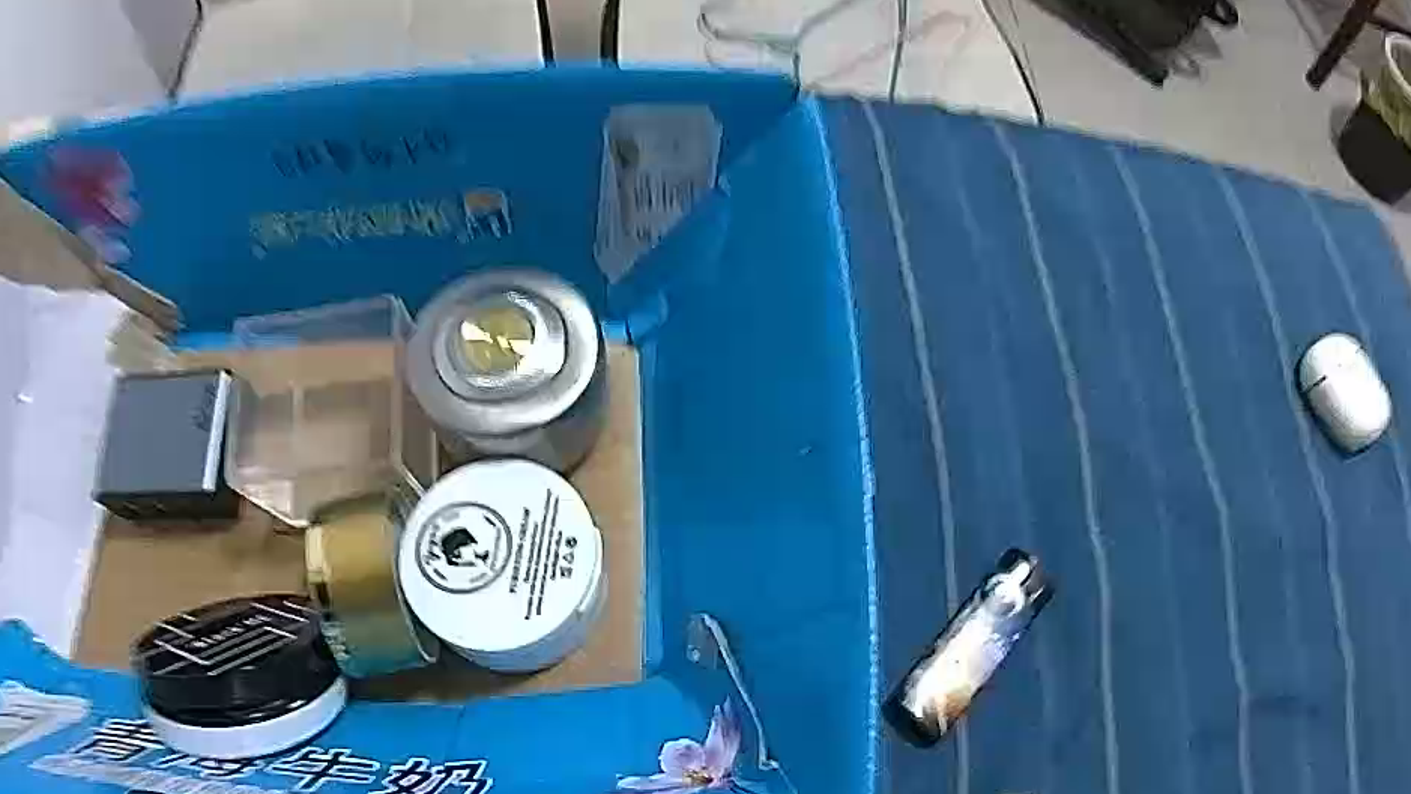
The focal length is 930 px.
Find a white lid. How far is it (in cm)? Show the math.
Position in the image: (501, 564)
Edge pixels: (501, 460), (501, 674)
Span in pixels = 674 - 460 = 214 px
True span: about 7.2 cm
Distance from the camera = focal length * true span / span in pixels = 930 * 7.2 / 214 = 31.3 cm
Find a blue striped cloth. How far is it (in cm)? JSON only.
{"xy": [1114, 448], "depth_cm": 34.2}
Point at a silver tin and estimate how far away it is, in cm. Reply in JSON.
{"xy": [505, 366], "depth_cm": 30.7}
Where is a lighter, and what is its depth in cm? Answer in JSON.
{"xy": [971, 644], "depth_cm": 31.7}
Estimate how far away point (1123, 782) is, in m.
0.303
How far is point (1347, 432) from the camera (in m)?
0.322
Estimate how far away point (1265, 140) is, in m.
1.233
